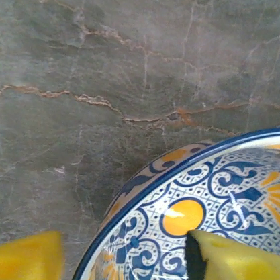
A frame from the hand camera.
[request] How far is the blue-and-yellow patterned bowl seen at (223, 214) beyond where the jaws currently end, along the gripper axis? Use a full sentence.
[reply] Measured along the approach axis, the fingertips are short of the blue-and-yellow patterned bowl seen at (223, 214) by 40 mm.
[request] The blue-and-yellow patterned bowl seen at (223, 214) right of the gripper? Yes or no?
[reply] yes
